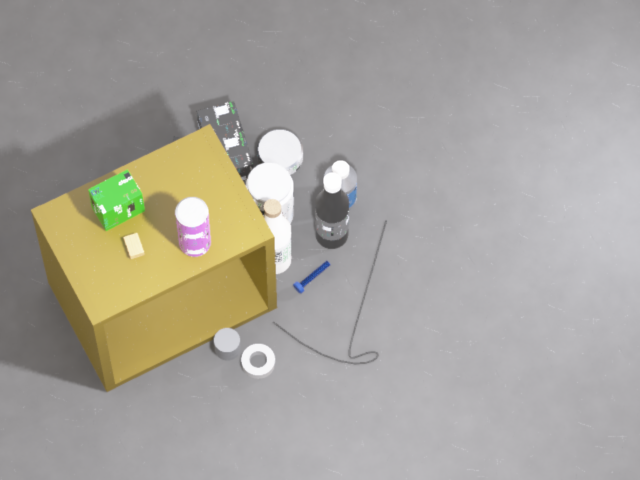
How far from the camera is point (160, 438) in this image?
186.45 inches

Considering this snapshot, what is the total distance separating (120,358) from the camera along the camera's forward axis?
477.6 cm

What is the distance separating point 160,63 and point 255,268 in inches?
19.88

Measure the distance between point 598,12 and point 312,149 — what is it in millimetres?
606

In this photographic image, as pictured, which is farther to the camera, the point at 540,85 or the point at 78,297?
the point at 540,85

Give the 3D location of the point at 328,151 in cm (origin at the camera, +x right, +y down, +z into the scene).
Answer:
(1.6, -16.2, 495.5)

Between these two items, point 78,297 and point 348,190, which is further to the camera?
point 348,190

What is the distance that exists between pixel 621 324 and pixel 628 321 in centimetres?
1.4

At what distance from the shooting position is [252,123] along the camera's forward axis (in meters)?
4.977

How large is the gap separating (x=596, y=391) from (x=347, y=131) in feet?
2.196

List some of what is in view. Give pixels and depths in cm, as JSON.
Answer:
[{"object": "cylinder", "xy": [227, 344], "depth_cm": 476.1}]

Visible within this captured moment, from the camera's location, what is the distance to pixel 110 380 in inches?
186.13

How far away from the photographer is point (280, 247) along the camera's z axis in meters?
4.754

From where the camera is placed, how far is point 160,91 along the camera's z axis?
5003 millimetres

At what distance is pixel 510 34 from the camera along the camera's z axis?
5.050 meters

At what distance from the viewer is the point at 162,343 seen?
4787 millimetres

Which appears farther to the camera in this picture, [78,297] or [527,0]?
[527,0]

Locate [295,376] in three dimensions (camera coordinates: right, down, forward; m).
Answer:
(-0.043, 0.241, 4.782)
